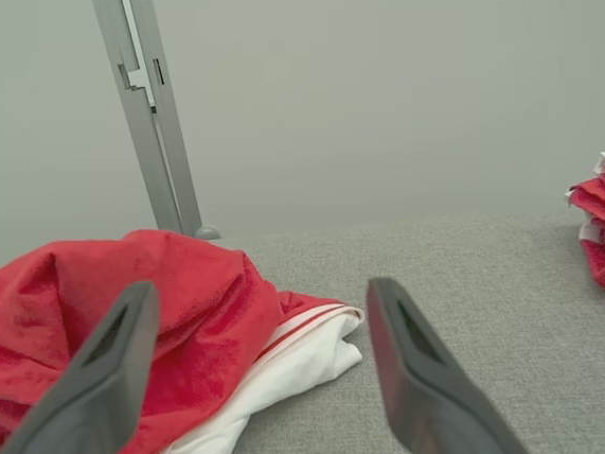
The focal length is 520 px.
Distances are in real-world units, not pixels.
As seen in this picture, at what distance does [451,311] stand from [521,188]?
542 mm

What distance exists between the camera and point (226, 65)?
0.73 metres

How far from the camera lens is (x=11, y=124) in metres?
0.75

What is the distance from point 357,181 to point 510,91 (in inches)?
9.25

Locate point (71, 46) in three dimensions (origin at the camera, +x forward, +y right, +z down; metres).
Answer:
(0.709, -0.322, -0.253)

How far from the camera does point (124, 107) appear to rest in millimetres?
748

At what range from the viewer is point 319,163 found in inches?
31.07

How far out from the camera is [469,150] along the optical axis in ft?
2.58

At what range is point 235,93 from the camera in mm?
743

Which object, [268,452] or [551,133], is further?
[551,133]

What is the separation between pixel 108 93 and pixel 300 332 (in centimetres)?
58.8

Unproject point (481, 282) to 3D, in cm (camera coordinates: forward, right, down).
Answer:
(36.5, 11.9, 3.8)

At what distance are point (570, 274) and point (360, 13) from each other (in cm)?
47.1

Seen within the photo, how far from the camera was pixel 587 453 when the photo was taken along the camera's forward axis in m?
0.23

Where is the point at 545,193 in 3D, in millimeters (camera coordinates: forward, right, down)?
(817, 354, -48)

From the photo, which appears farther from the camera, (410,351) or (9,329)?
(9,329)

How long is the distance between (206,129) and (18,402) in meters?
0.61

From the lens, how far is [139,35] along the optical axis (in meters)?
0.71

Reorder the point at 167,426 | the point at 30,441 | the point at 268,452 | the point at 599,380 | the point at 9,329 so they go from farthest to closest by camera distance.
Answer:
the point at 599,380, the point at 268,452, the point at 167,426, the point at 9,329, the point at 30,441

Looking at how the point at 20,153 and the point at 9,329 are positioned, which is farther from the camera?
the point at 20,153

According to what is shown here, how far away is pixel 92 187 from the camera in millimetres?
796

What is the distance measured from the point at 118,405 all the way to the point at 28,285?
0.443 ft

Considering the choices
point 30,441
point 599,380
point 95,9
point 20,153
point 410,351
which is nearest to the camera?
point 30,441
